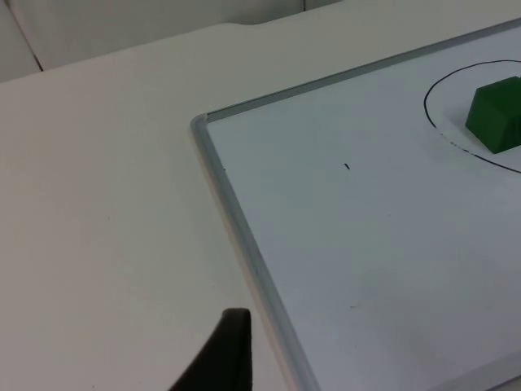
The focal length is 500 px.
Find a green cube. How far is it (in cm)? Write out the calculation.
Location: (495, 113)
Edge pixels: (493, 83), (493, 152)
Size in the image = 152 - 83 = 69 px
Actual size ~ 6.9 cm
Distance from the camera = focal length * actual size / size in the image = 500 * 6.9 / 69 = 50.0 cm
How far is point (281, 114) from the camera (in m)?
0.592
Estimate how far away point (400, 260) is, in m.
0.443
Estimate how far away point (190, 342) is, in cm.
41.2
